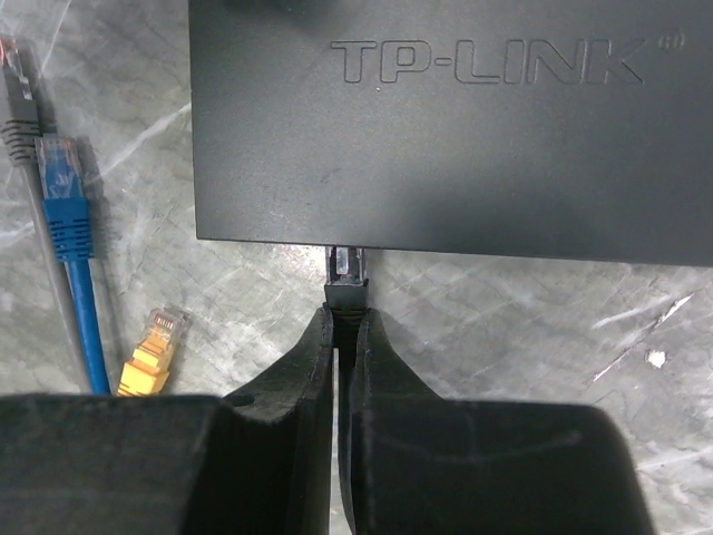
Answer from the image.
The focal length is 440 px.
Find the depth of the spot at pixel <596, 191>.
11.4 centimeters
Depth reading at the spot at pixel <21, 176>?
15.3 centimeters
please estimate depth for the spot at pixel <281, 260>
15.4 centimeters
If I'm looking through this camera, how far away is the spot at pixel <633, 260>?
11.6 centimeters
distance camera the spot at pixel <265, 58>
12.0 centimeters
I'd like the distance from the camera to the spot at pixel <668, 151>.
10.9 centimeters
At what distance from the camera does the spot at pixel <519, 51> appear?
11.2 centimeters
